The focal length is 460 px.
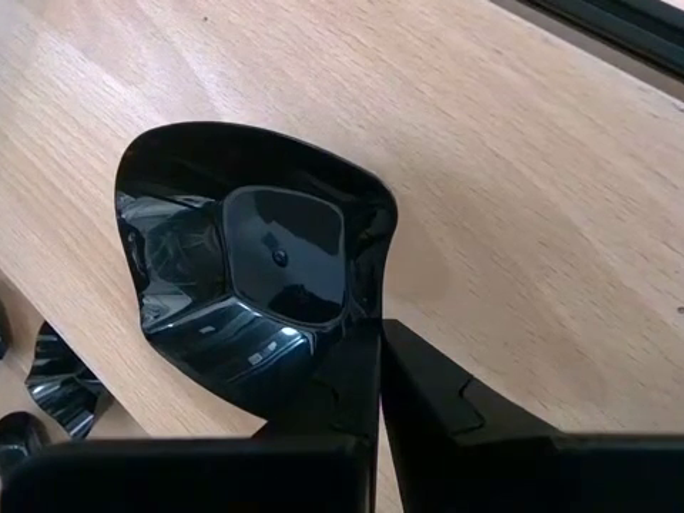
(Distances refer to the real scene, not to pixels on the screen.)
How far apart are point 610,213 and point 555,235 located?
0.01 m

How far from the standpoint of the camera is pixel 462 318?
5.02 inches

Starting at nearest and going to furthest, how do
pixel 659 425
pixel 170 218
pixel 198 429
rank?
pixel 659 425, pixel 170 218, pixel 198 429

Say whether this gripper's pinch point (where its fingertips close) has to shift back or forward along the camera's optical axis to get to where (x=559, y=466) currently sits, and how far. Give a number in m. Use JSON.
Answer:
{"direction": "back", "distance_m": 0.074}

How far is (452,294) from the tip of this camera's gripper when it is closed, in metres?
0.03

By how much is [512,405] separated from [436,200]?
0.07 m

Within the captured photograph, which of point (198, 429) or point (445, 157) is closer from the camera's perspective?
point (445, 157)

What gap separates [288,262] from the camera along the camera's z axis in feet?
0.41

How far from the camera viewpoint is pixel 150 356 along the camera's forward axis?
18.2 centimetres

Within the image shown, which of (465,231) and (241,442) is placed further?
(465,231)

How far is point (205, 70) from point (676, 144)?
13.7 centimetres

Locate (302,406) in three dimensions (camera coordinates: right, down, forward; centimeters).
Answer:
(-0.6, 2.1, 6.5)

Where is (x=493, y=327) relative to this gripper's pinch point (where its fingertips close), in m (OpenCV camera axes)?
(0.031, 0.000, 0.015)

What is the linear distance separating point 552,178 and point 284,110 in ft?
0.26

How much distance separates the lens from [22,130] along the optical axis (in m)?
0.20

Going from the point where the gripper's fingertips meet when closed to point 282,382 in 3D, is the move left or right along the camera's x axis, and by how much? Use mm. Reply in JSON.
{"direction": "left", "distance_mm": 26}

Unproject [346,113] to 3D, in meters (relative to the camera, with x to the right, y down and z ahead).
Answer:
(0.001, -0.042, 0.135)

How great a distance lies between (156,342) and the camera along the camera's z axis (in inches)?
5.61

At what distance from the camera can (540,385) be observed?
0.396ft

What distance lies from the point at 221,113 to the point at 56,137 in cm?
8.8

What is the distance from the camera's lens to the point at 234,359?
0.437 ft

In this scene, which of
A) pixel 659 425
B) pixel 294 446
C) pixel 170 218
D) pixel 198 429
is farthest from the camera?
pixel 198 429

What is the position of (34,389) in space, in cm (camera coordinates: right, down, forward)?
(-27.8, 12.1, 41.3)

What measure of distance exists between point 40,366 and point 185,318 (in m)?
0.36

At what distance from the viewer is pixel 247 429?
0.16 m

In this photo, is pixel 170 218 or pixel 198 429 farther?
pixel 198 429

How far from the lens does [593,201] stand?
111 mm
